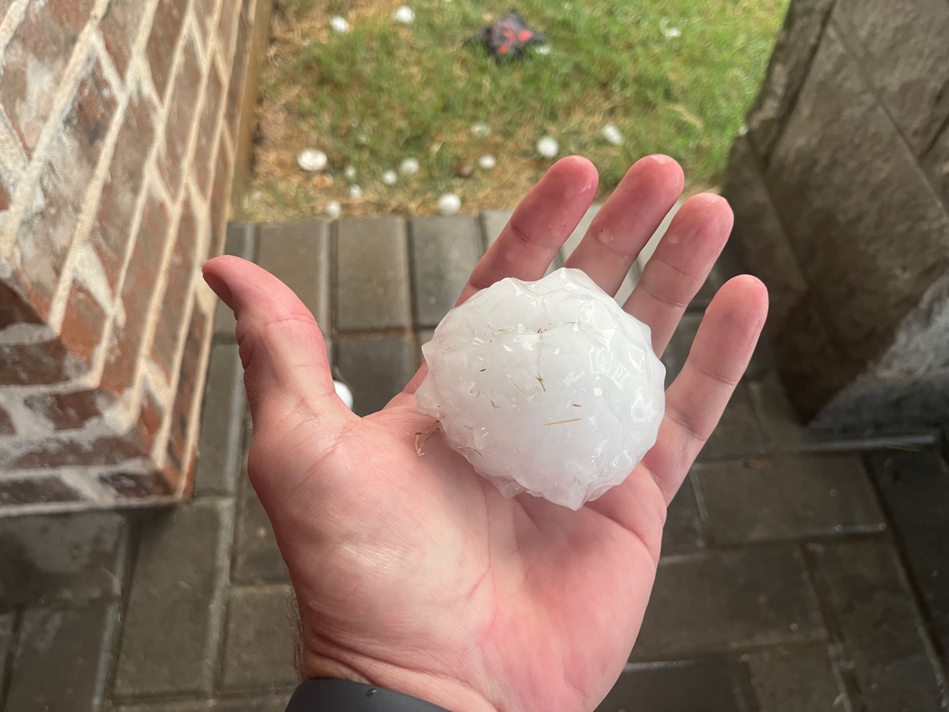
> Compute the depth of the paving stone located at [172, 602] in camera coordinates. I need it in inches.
Around 29.1 in
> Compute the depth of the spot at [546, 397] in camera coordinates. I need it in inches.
Around 21.5 in
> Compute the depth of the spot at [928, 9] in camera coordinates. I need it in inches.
Around 26.9 in
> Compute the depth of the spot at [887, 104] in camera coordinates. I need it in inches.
Around 28.7 in
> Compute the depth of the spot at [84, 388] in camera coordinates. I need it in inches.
Around 23.9 in
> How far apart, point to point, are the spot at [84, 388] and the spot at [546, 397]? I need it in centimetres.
Around 31.1 cm
